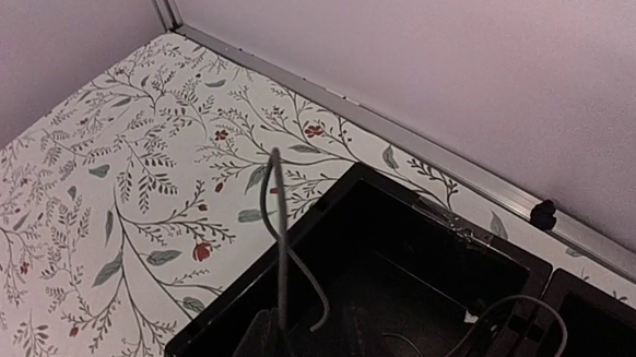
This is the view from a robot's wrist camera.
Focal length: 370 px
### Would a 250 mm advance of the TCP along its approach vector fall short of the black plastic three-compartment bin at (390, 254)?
No

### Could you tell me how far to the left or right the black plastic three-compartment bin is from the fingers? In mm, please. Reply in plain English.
The lateral shift required before the jaws line up with the black plastic three-compartment bin is 54 mm right.

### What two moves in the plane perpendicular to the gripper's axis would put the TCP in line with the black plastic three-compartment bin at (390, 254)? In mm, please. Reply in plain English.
The alignment correction needed for the black plastic three-compartment bin at (390, 254) in gripper coordinates is 54 mm right and 81 mm down.

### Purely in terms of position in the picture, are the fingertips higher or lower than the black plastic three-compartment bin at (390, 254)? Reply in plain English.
The fingertips are lower in the picture.

